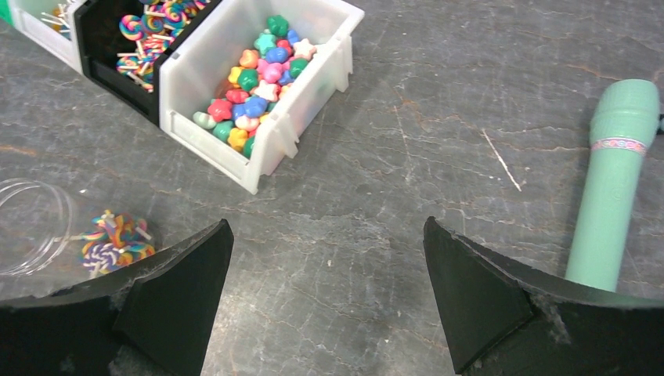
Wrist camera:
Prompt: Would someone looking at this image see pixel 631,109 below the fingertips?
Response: no

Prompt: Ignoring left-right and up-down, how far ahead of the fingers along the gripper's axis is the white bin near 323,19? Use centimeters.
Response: approx. 24.6 cm

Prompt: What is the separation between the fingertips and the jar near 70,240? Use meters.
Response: approx. 0.216 m

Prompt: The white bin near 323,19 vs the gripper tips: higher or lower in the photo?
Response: higher

